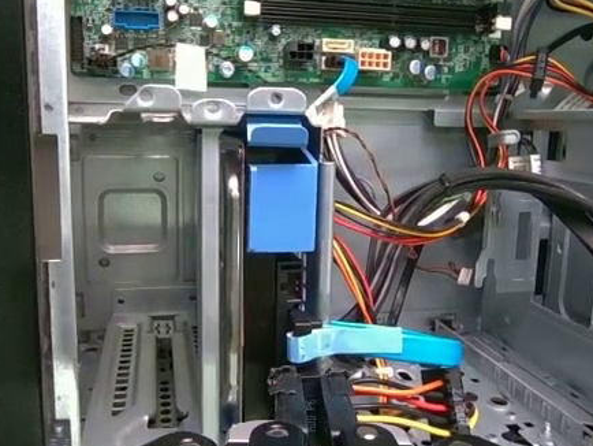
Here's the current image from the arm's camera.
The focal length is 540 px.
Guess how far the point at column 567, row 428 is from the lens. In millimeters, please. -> The point at column 567, row 428 sits about 240 mm away.
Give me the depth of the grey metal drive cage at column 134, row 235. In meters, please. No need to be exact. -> 0.30 m or so.
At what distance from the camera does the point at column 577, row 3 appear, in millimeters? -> It's 287 mm away.
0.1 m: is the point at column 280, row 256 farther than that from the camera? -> yes
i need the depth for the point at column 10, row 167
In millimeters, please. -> Approximately 125 mm.
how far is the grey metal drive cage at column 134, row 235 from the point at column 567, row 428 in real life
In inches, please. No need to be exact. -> Best guess: 9 in.
